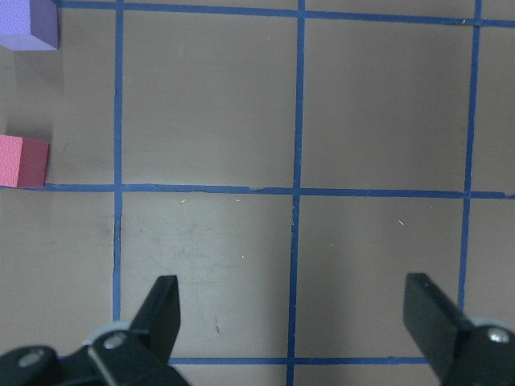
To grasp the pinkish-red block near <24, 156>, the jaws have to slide left.
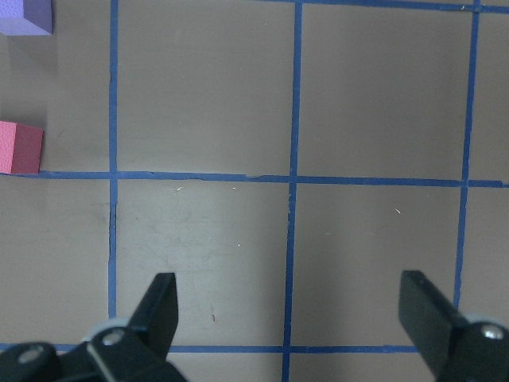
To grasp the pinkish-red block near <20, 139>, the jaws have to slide left.
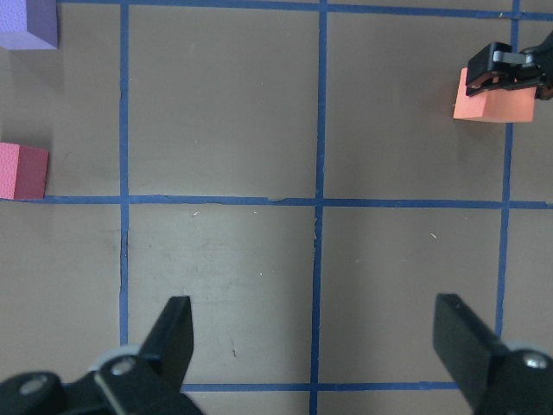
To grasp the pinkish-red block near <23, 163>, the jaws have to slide left.
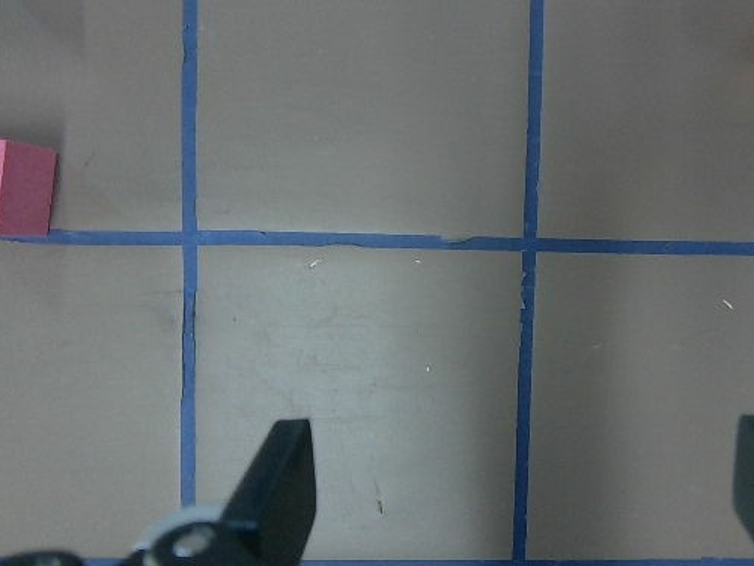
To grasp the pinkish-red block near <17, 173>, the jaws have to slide left.
